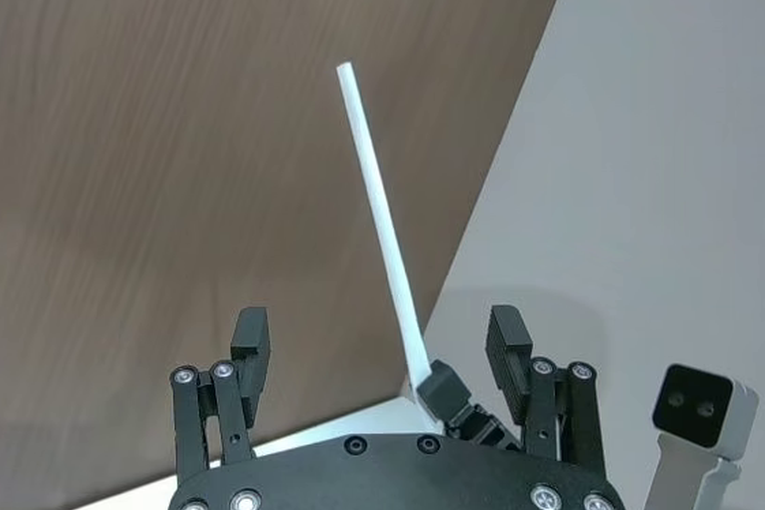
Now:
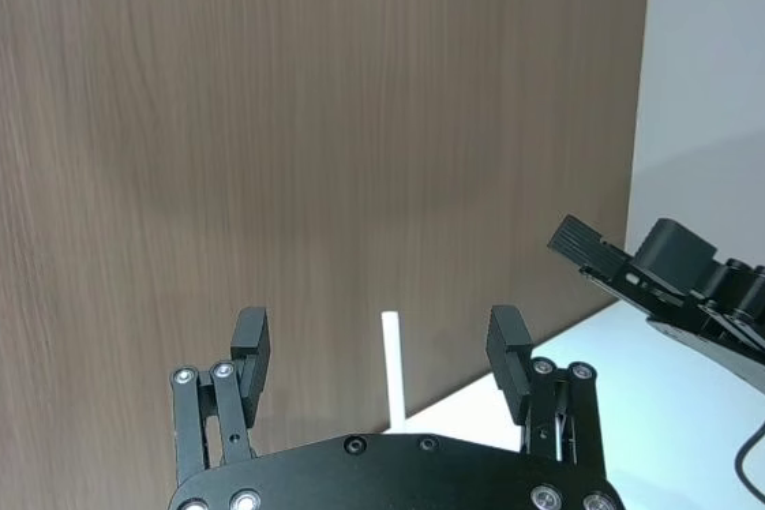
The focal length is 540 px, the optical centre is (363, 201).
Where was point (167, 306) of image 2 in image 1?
[9, 301]
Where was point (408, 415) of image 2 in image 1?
hidden
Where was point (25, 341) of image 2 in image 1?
out of view
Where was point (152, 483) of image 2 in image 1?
out of view
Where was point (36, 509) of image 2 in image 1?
out of view
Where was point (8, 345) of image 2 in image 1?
out of view
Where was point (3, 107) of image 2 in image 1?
out of view
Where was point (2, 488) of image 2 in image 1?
out of view
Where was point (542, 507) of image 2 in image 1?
on the gripper
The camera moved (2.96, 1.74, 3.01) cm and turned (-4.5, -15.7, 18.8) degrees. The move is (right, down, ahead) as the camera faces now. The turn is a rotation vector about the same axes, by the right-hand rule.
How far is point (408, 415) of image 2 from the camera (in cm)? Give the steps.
In image 1: hidden, so can't triangulate
Estimated depth ≈ 51.3 cm
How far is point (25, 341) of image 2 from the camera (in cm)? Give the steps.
In image 1: out of view, so can't triangulate
Estimated depth ≈ 27.8 cm
